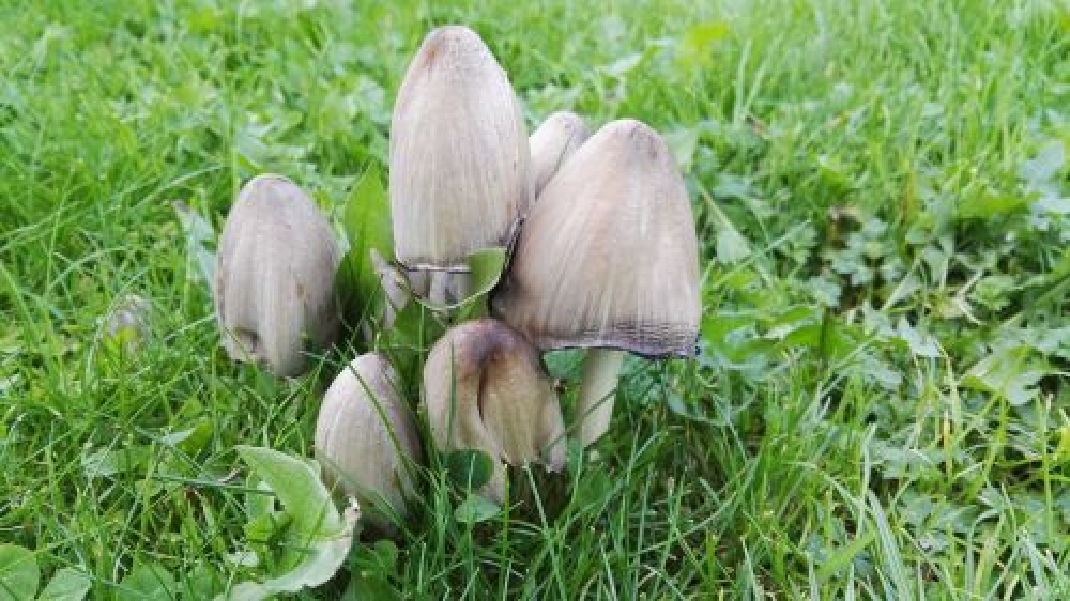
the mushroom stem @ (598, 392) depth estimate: 52.0 cm
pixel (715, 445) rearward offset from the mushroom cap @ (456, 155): 8.9 cm
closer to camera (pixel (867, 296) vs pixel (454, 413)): pixel (454, 413)
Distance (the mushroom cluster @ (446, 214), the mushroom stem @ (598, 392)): 7.6 cm
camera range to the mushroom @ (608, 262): 46.5 cm
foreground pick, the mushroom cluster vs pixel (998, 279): the mushroom cluster
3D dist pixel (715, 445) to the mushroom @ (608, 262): 11.7 cm
